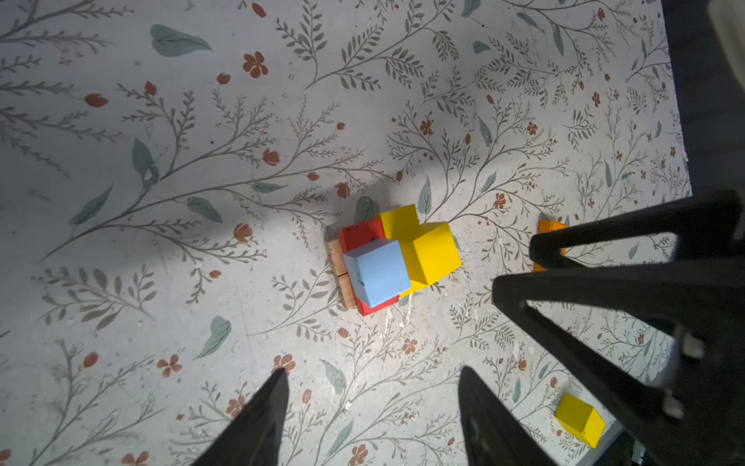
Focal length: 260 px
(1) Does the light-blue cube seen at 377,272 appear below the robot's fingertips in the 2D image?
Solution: No.
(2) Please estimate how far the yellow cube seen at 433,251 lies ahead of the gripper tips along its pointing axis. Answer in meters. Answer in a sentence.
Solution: Counting only the direction the gripper points, the yellow cube seen at 433,251 is ahead of the jaw tips by 0.084 m.
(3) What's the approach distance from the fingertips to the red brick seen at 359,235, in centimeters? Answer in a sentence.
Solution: Counting only the direction the gripper points, the red brick seen at 359,235 is ahead of the jaw tips by 10.1 cm.
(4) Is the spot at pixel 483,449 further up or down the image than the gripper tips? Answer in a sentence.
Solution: In the image, the spot at pixel 483,449 appears further down.
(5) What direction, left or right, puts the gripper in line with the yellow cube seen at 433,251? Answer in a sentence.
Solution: To line up with the yellow cube seen at 433,251, the gripper must shift right.
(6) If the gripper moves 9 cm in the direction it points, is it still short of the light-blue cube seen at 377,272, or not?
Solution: No.
